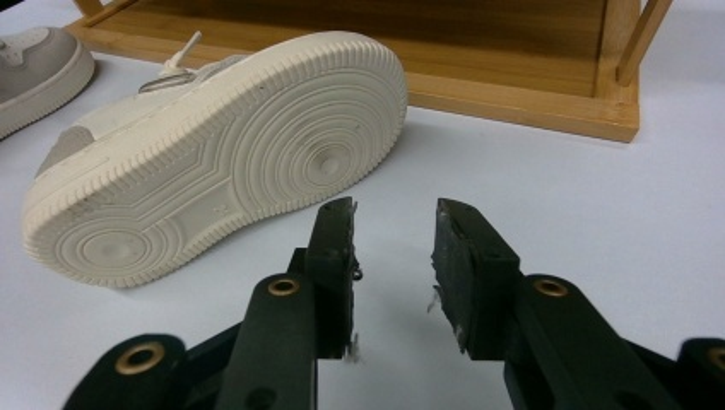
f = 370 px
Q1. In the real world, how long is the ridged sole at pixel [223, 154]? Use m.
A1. Roughly 0.155 m.

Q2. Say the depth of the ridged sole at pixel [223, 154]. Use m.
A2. Somewhere near 0.139 m.

